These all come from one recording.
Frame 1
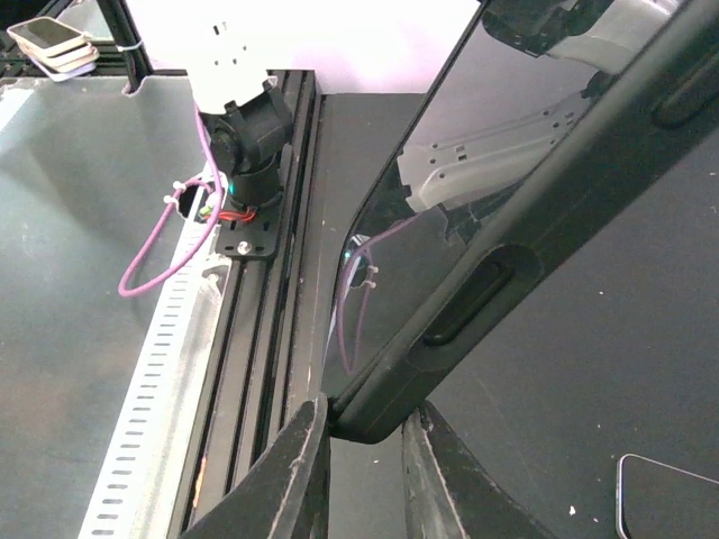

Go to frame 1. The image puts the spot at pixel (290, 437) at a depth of 0.073m.
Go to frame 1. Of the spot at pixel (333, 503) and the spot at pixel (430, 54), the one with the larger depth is the spot at pixel (430, 54).
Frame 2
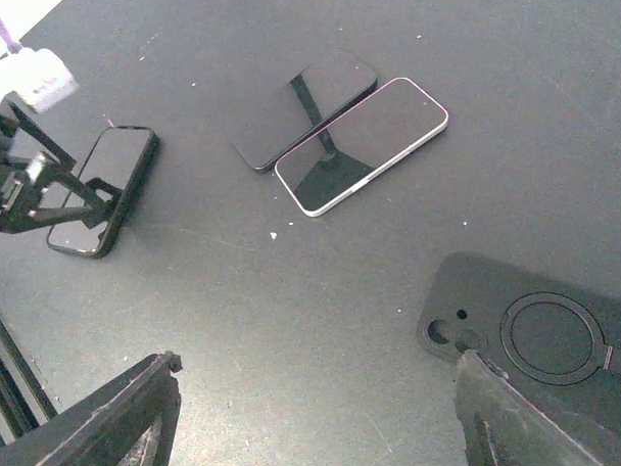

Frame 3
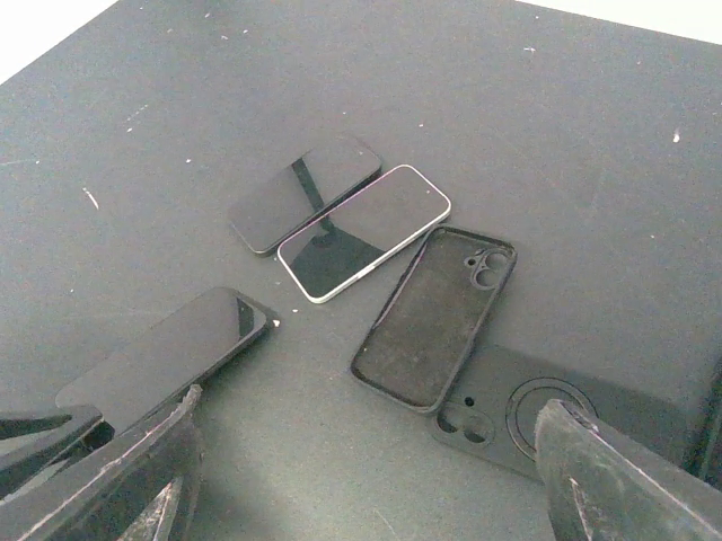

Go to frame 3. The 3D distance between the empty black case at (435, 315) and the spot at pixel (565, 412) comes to 0.255m.
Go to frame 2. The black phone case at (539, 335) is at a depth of 0.258m.
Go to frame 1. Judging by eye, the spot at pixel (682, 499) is 0.349m from the camera.
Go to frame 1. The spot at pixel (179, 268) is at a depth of 0.471m.
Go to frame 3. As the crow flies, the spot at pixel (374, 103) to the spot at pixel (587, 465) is 0.448m.
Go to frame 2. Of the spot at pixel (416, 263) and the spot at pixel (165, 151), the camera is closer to the spot at pixel (416, 263).
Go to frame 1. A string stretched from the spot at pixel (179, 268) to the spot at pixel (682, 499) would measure 0.503m.
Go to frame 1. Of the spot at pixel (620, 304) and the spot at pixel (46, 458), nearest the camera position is the spot at pixel (46, 458).
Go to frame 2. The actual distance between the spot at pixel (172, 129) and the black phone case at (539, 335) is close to 0.392m.
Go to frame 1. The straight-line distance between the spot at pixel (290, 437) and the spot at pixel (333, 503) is 0.329m.
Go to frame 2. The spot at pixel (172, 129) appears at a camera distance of 0.435m.
